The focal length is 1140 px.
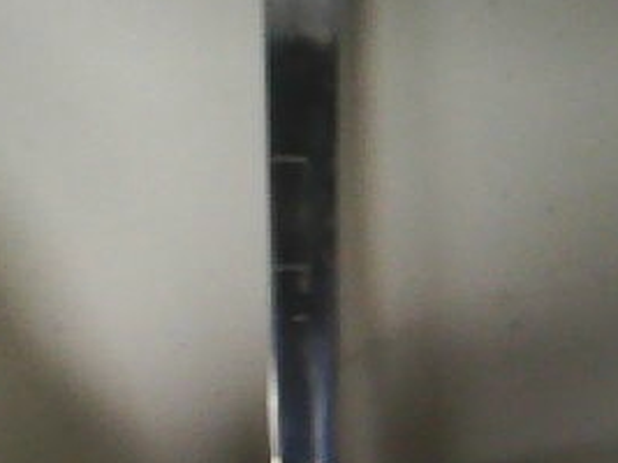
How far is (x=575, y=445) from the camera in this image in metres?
0.119

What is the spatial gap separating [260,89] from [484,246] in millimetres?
28

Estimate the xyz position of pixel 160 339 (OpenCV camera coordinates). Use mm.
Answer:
(-16, 12, 122)

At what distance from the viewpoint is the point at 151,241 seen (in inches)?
4.77

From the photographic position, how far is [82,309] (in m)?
0.122

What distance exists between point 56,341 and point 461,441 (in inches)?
1.77

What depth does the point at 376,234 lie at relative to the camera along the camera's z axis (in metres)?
0.119

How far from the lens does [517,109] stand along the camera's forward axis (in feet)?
0.385

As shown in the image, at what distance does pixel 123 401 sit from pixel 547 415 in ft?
0.149

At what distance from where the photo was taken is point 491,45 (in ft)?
0.384

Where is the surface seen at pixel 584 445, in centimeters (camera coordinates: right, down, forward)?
(2.9, 2.3, 11.9)

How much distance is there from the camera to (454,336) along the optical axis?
4.70 inches

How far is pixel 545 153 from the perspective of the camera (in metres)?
0.117

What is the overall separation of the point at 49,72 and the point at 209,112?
0.017m

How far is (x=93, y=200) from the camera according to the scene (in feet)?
0.398

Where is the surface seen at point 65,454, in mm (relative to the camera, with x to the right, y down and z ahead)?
(-27, 25, 124)
